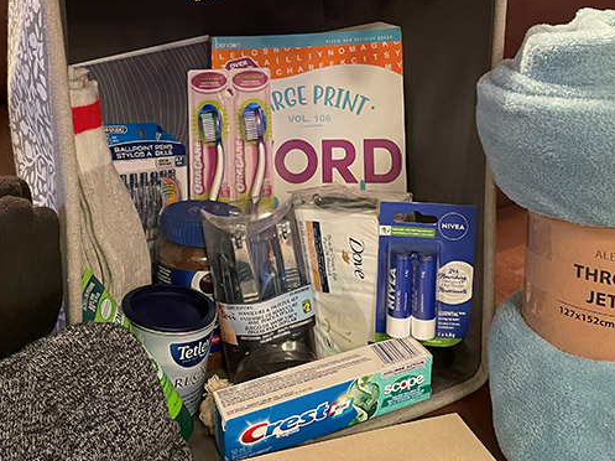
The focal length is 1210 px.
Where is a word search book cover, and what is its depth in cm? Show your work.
Pixel: (331, 104)
Edge pixels: (266, 37), (405, 188)
Span in pixels = √((405 − 266)² + (188 − 37)²) = 205 px
Actual span ≈ 21.2 cm
Distance = focal length × actual span / span in pixels = 1210 × 21.2 / 205 = 125.1 cm
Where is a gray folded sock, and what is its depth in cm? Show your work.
Pixel: (104, 201)
Edge pixels: (74, 70), (126, 290)
Span in pixels = √((126 − 74)² + (290 − 70)²) = 226 px
Actual span ≈ 20.5 cm
Distance = focal length × actual span / span in pixels = 1210 × 20.5 / 226 = 109.8 cm
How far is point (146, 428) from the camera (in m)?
0.979
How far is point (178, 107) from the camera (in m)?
1.233
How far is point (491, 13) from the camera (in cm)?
107.7
